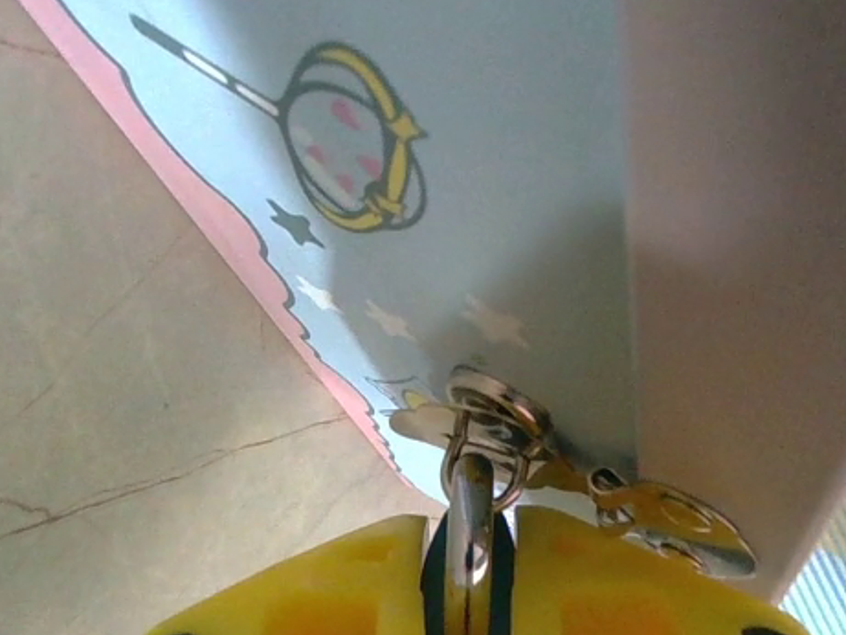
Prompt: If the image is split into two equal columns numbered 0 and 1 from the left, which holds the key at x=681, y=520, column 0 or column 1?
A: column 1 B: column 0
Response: A

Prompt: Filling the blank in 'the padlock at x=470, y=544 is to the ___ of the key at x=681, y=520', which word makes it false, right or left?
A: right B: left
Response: A

